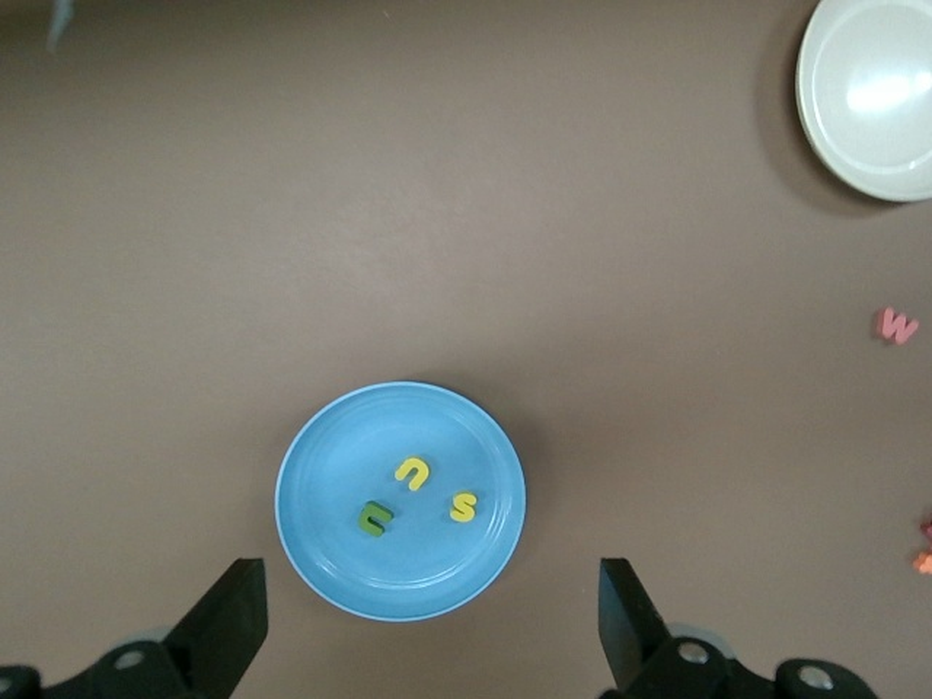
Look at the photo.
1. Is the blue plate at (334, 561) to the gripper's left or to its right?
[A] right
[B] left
[B]
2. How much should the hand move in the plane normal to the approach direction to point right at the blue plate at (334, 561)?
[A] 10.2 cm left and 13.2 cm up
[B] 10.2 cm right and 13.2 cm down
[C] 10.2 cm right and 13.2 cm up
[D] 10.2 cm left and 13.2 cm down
[D]
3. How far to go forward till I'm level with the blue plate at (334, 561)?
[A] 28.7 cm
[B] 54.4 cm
[A]
